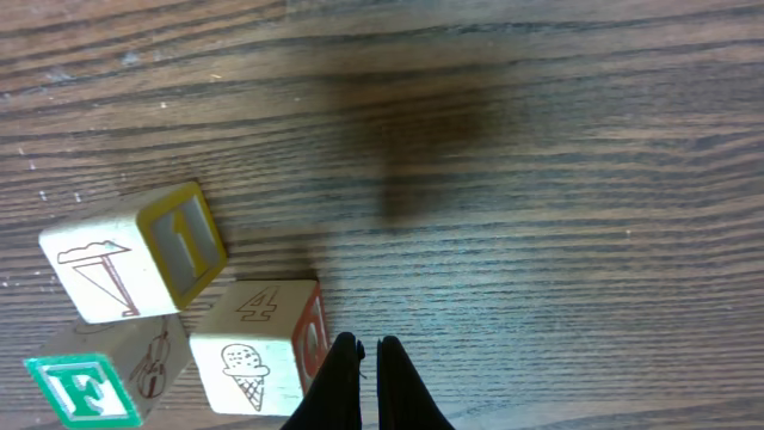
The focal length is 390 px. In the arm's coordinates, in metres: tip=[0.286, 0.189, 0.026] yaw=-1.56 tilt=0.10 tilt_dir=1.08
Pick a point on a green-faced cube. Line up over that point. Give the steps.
Green-faced cube: at (104, 369)
Where the gripper would land: (388, 281)
Error right in the image ≈ -0.082 m
Error up in the image ≈ -0.018 m
Image right, in the arm's axes = (cos(yaw), sin(yaw)) = (cos(-1.56), sin(-1.56)) = (0.011, -1.000)
Image up, in the arm's axes = (-sin(yaw), cos(yaw)) = (1.000, 0.011)
Move = error right * image right + error up * image up = -0.082 * (0.011, -1.000) + (-0.018) * (1.000, 0.011) = (-0.019, 0.082) m
Goal = tip + move = (0.286, 0.189) + (-0.019, 0.082) = (0.267, 0.271) m
Length of the move = sqrt((-0.019)^2 + 0.082^2) = 0.084 m
Lined up before the move (within 0.02 m)? 0.084 >= 0.02, so no
